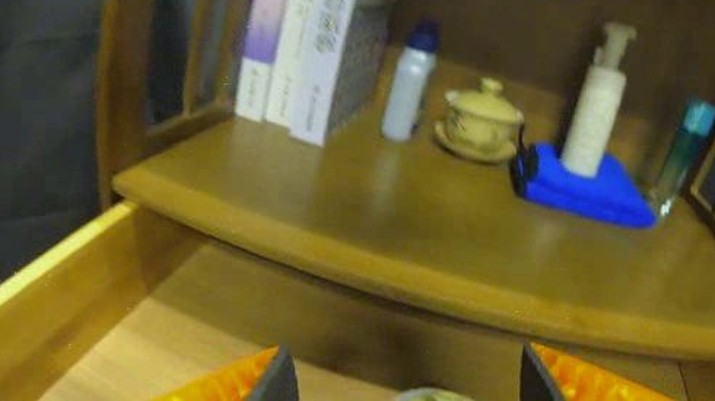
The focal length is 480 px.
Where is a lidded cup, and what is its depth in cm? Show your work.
Position in the image: (480, 120)
Opposite edges: (444, 106), (521, 132)
Apparent size = √((521 − 444)² + (132 − 106)²) = 81 px
Physical size ≈ 8.3 cm
Distance = focal length × physical size ÷ apparent size = 480 × 8.3 ÷ 81 = 49.2 cm
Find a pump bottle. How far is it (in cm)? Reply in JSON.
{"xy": [597, 105], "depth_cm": 46.3}
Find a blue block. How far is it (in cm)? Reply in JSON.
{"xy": [585, 188], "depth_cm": 42.2}
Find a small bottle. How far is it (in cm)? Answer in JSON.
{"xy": [409, 80], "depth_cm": 44.7}
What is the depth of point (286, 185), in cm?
34.3
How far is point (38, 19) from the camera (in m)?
0.641
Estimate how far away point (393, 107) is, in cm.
46.1
